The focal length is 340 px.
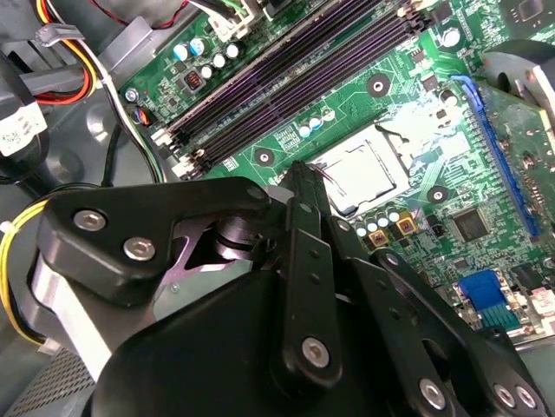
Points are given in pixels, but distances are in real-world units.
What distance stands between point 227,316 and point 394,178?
158 mm

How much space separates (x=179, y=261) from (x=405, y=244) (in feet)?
0.56

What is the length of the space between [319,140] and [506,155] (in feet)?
0.31

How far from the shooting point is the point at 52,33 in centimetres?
16.1

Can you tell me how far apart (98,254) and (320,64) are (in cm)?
14.8

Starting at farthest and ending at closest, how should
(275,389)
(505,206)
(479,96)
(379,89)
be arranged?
1. (505,206)
2. (379,89)
3. (479,96)
4. (275,389)

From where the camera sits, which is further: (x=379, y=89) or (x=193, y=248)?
(x=379, y=89)

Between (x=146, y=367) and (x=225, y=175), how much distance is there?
0.17 metres

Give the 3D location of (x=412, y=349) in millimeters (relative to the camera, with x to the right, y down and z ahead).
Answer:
(30, 32, 75)

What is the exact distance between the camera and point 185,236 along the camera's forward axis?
9.7 cm

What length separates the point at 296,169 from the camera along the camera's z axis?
15.5 cm

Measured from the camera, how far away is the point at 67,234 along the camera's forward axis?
68 millimetres

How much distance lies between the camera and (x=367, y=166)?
0.20 m

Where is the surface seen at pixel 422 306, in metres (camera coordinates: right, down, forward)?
(0.044, 0.030, 0.103)

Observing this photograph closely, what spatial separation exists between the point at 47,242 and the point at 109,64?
166 millimetres

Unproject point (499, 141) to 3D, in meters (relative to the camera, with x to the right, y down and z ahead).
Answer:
(0.106, -0.031, 0.162)

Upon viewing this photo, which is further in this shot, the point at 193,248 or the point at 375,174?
the point at 375,174

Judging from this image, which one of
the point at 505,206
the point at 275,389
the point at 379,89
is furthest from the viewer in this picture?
the point at 505,206

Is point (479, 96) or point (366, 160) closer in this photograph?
point (479, 96)

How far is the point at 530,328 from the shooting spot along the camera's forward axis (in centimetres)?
20.5

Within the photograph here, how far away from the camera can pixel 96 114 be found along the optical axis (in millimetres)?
223

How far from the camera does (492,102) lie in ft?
0.49

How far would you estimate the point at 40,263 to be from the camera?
7.4cm
